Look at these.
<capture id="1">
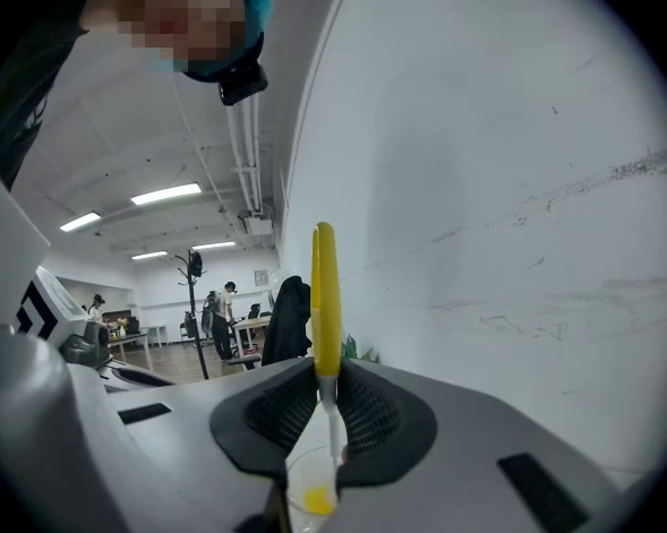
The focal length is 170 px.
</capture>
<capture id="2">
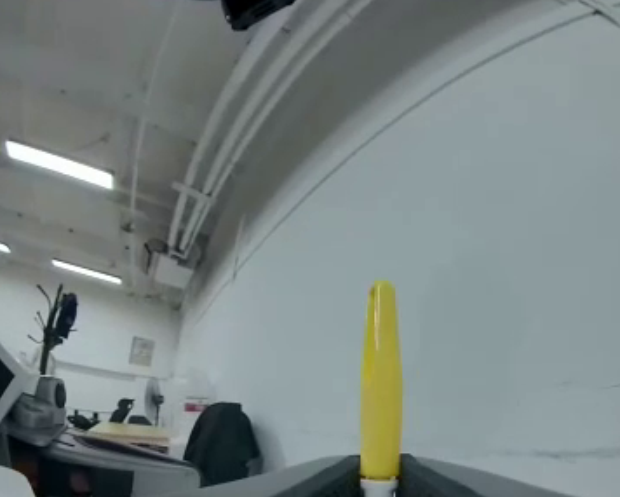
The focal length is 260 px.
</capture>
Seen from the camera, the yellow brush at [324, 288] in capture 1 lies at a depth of 3.7 inches.
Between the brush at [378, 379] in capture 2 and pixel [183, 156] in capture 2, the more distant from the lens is pixel [183, 156] in capture 2.
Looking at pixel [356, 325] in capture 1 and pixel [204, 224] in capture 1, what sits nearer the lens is pixel [356, 325] in capture 1.
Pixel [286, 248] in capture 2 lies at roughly 57.0 inches from the camera.
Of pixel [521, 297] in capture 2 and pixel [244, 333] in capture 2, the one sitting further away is pixel [244, 333] in capture 2.
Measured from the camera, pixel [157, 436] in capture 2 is 73.6 inches away.
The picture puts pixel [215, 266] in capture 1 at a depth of 200.4 inches.
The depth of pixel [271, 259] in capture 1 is 223.0 inches.
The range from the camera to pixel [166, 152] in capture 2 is 121.6 inches.
